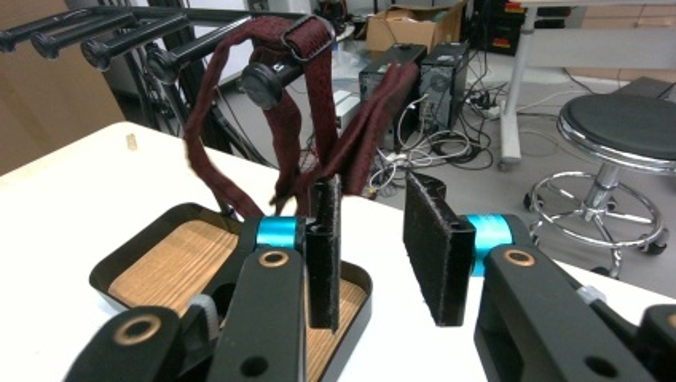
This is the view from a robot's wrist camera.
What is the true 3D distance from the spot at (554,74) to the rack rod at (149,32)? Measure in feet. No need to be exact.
8 ft

